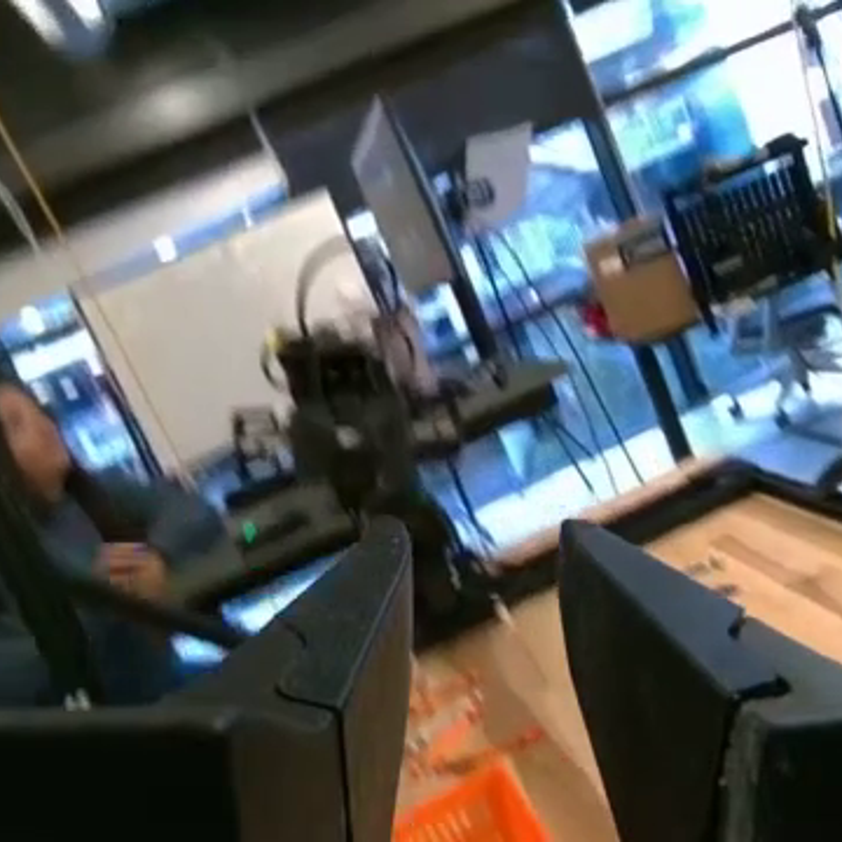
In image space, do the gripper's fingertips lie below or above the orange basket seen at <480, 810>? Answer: Above.
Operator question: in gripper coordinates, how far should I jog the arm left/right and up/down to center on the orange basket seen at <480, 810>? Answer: 2.3 centimeters to the right / 33.4 centimeters down.
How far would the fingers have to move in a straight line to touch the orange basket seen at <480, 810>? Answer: 42.3 centimeters.
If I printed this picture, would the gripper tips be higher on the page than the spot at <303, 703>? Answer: Yes.
